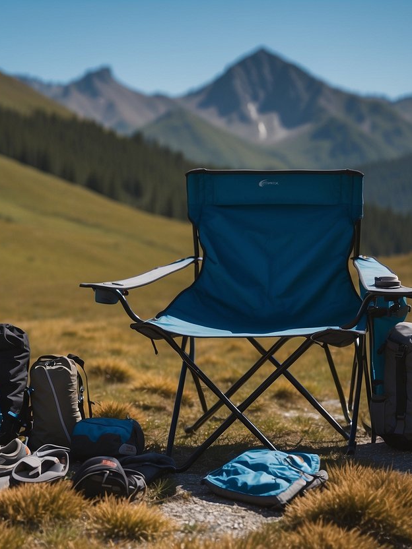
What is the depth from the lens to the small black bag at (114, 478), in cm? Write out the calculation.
Edges: (71, 479), (146, 481)
Physical span parallel to the image plane: about 36.4 cm
Span in pixels = sqrt((146 - 71)^2 + (481 - 479)^2) = 75 px
Focal length: about 590 px
Distance = focal length * physical span / span in pixels = 590 * 36.4 / 75 = 286.3 cm
